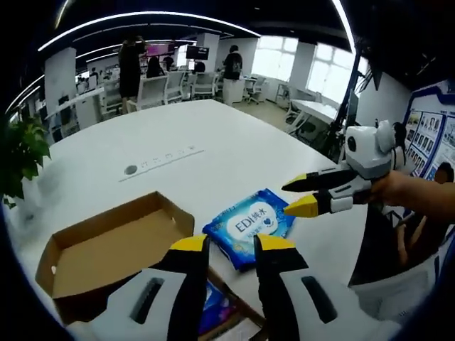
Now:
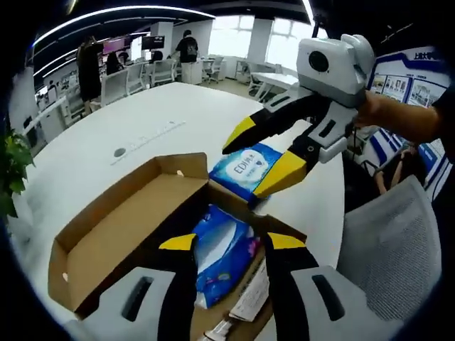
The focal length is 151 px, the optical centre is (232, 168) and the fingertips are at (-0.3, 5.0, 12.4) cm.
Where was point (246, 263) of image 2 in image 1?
[214, 324]
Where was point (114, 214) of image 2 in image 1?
[110, 233]
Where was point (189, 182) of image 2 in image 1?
[178, 233]
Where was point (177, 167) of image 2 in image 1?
[172, 213]
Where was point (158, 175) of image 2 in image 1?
[158, 210]
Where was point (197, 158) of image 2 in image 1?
[186, 218]
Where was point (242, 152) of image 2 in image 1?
[252, 204]
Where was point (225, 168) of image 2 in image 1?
[227, 221]
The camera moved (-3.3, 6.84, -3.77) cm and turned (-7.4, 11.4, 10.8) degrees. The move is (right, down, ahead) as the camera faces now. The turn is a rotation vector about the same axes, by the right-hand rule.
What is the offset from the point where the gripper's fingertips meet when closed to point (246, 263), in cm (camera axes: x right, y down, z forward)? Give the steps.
Same point in image 1: (214, 324)
Lens distortion: large, but it has little effect on this depth
With the camera's turn undone = (214, 324) rotated by (7.4, -11.4, -10.8) degrees = (212, 294)
Shift in x = 212 - 246 = -34 px
Pixels from centre = 212 - 232 = -20 px
Depth = (focal length * move right - pixels from centre * move ahead) / shift = (151 * (-3.3) - (-20) * (-3.77)) / (-34) = (-498.3 - 75.4) / (-34) = -573.7 / (-34) = 16.9 cm
Right of the camera ≈ 1.8 cm
Down from the camera ≈ 12.5 cm
From the fingertips = (right, down, depth) - fingertips = (1.8, 12.5, 16.9) - (-0.3, 5.0, 12.4) = (2.1, 7.5, 4.5) cm
Between the fingers? no
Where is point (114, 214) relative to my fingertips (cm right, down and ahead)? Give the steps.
Same point in image 1: (110, 233)
Lens distortion: too large to triangulate
Depth by eye ≈ 19.6 cm
Right of the camera ≈ -21.1 cm
Down from the camera ≈ 8.1 cm
From the fingertips = (right, down, depth) - fingertips = (-21.1, 8.1, 19.6) - (-0.3, 5.0, 12.4) = (-20.8, 3.1, 7.2) cm
Between the fingers? no
